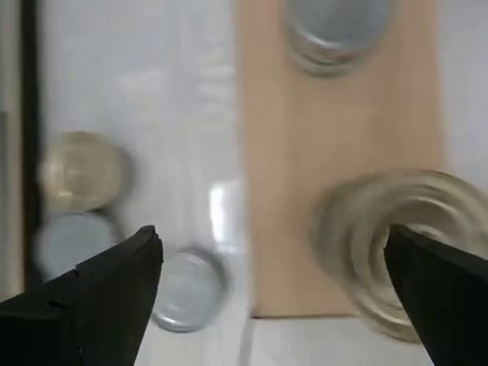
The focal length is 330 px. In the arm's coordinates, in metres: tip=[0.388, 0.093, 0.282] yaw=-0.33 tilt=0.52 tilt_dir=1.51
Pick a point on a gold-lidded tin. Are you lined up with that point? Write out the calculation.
Gold-lidded tin: pixel (424, 199)
Spot straight below the gripper: (287, 240)
Gap right in the image ≈ 0.070 m
Gap up in the image ≈ 0.021 m
Image right, in the arm's axes = (cos(yaw), sin(yaw)) = (cos(-0.33), sin(-0.33)) = (0.946, -0.324)
Image up, in the arm's axes = (-sin(yaw), cos(yaw)) = (0.324, 0.946)
Move = gap right · image right + gap up · image up = 0.070 · (0.946, -0.324) + 0.021 · (0.324, 0.946) = (0.073, -0.003) m
Target = tip + move = (0.388, 0.093) + (0.073, -0.003) = (0.461, 0.090) m
Distance to move = √(0.073² + (-0.003)²) = 0.073 m
Lined up (within 0.02 m)? 0.073 ≥ 0.02, so no
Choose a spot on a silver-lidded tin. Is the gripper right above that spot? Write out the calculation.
Silver-lidded tin: pixel (336, 28)
Spot straight below the gripper: (287, 240)
Gap right in the image ≈ 0.044 m
Gap up in the image ≈ 0.173 m
Image right, in the arm's axes = (cos(yaw), sin(yaw)) = (cos(-0.33), sin(-0.33)) = (0.946, -0.324)
Image up, in the arm's axes = (-sin(yaw), cos(yaw)) = (0.324, 0.946)
Move = gap right · image right + gap up · image up = 0.044 · (0.946, -0.324) + 0.173 · (0.324, 0.946) = (0.098, 0.149) m
Target = tip + move = (0.388, 0.093) + (0.098, 0.149) = (0.486, 0.242) m
Distance to move = √(0.098² + 0.149²) = 0.178 m
Lined up (within 0.02 m)? 0.178 ≥ 0.02, so no
